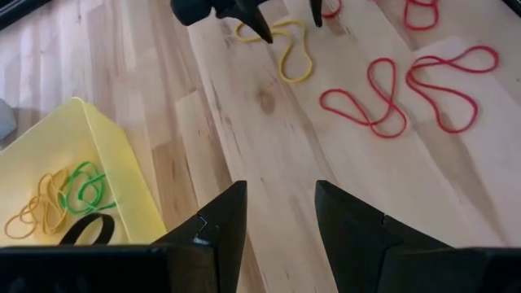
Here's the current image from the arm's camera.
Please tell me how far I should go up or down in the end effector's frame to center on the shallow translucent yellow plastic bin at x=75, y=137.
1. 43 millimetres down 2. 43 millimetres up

1. 43 millimetres down

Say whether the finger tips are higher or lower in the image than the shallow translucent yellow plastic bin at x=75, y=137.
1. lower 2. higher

1. lower

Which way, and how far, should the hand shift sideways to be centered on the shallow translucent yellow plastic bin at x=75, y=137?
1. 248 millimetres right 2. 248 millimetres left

2. 248 millimetres left

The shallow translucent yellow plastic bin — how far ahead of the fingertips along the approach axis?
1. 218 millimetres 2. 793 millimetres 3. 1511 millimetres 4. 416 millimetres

1. 218 millimetres

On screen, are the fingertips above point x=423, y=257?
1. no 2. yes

2. yes

